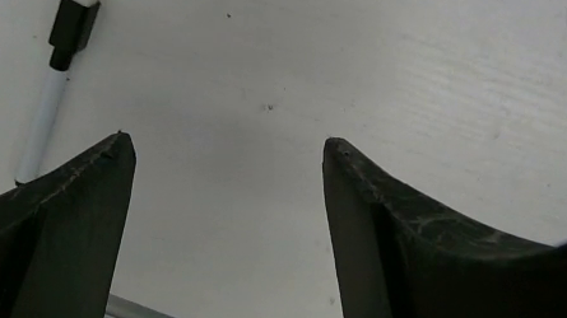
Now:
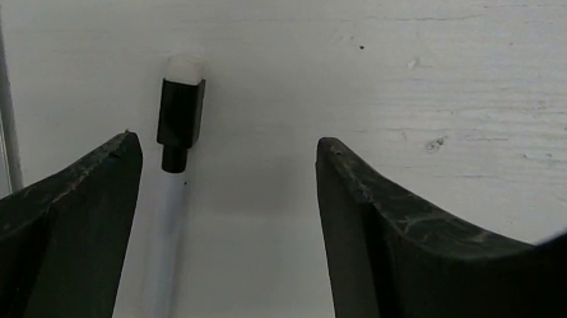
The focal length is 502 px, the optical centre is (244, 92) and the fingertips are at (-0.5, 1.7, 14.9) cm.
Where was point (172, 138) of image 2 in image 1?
[62, 43]
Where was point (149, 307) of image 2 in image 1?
[21, 167]
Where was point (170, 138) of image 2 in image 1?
[60, 43]
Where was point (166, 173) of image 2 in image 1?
[52, 70]
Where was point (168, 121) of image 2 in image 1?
[61, 30]
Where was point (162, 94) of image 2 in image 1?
[60, 5]
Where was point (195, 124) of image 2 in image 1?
[83, 35]
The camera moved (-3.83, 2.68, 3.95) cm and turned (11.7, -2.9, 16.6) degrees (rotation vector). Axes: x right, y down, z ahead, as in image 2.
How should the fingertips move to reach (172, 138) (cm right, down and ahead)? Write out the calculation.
In image 1: (62, 43)
Lens distortion: small
Corrected for the turn = (62, 43) rotated by (-11.7, 2.9, -16.6) degrees = (97, 195)
Disparity in x = 97 - 172 = -75 px
Pixels from centre = 97 - 244 = -147 px
Depth = (focal length × move right - pixels from centre × move ahead) / disparity = (502 × (-3.83) - (-147) × 3.95) / (-75) = (-1922.66 - (-580.65)) / (-75) = -1342.01 / (-75) = 17.9 cm
Right of the camera = (x - centre x) × depth / focal length = (172 - 244) × 17.9 / 502 = -2.6 cm
Down from the camera = (y - centre y) × depth / focal length = (138 - 92) × 17.9 / 502 = 1.6 cm
Offset = (right, down, depth) - fingertips = (-2.6, 1.6, 17.9) - (-0.5, 1.7, 14.9) = (-2.1, -0.1, 3.0) cm
Between the fingers? no
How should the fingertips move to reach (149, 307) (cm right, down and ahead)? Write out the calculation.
In image 1: (21, 167)
Lens distortion: small
Corrected for the turn = (21, 167) rotated by (-11.7, 2.9, -16.6) degrees = (84, 334)
Disparity in x = 84 - 149 = -65 px
Pixels from centre = 84 - 244 = -160 px
Depth = (focal length × move right - pixels from centre × move ahead) / disparity = (502 × (-3.83) - (-160) × 3.95) / (-65) = (-1922.66 - (-632)) / (-65) = -1290.66 / (-65) = 19.9 cm
Right of the camera = (x - centre x) × depth / focal length = (149 - 244) × 19.9 / 502 = -3.8 cm
Down from the camera = (y - centre y) × depth / focal length = (307 - 92) × 19.9 / 502 = 8.5 cm
Offset = (right, down, depth) - fingertips = (-3.8, 8.5, 19.9) - (-0.5, 1.7, 14.9) = (-3.3, 6.8, 5.0) cm
Between the fingers? no
